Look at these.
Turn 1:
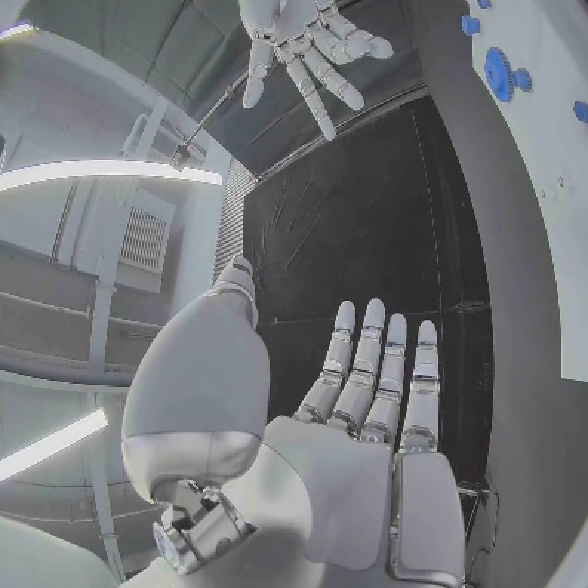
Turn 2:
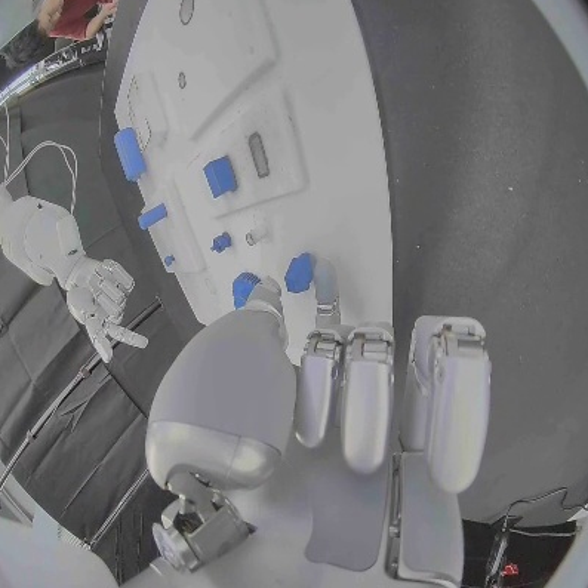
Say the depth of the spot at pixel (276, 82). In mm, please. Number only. 98
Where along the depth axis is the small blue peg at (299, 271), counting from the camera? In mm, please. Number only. 136
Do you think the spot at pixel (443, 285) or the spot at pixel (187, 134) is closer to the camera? spot at pixel (443, 285)
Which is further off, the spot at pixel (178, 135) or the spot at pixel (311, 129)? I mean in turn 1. spot at pixel (178, 135)
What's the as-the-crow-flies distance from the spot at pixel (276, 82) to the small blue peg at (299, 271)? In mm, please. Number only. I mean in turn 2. 100
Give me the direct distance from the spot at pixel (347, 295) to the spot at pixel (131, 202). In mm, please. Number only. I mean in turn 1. 2080
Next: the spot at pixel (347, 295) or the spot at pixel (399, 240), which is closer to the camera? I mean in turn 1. spot at pixel (399, 240)
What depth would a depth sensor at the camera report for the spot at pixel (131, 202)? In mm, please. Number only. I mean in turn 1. 1522
